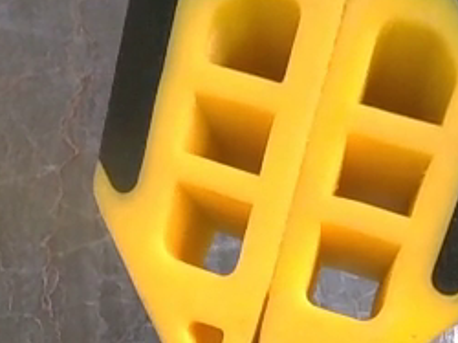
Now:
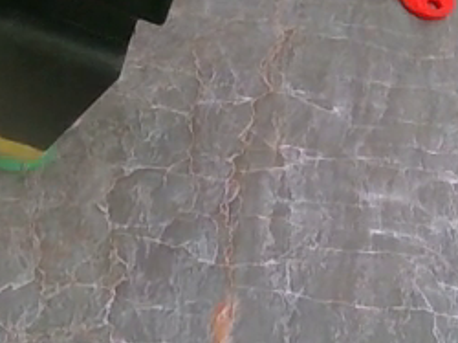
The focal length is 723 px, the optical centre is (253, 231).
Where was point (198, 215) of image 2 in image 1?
[17, 317]
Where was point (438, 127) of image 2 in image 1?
hidden
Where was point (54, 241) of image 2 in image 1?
out of view
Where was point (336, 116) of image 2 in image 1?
hidden
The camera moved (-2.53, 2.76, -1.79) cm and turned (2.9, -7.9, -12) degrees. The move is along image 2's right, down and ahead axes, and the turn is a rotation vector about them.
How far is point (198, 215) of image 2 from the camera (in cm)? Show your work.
Match in image 1: (17, 317)
Lens distortion: small
Without the rotation = (17, 317) rotated by (-2.9, 7.9, 12) degrees = (106, 311)
Parallax in y = 311 - 215 = 96 px
Pixels from centre = 311 - 231 = 80 px
Depth = (focal length * move down - pixels from centre * move ahead) / parallax = (723 * 2.76 - 80 * (-1.79)) / 96 = (1995.48 - (-143.2)) / 96 = 2138.68 / 96 = 22.3 cm
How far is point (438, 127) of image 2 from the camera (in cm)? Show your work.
Match in image 1: hidden, so can't triangulate
Estimated depth ~ 25.3 cm
